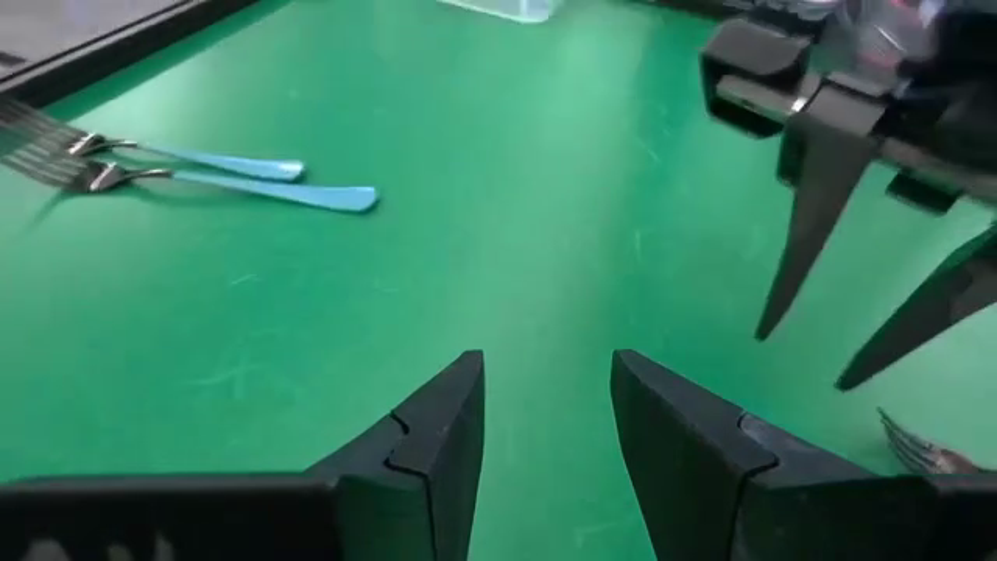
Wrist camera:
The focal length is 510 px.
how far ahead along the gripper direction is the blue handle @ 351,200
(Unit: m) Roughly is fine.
Still 0.19 metres.
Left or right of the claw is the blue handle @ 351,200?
Left for the blue handle @ 351,200.
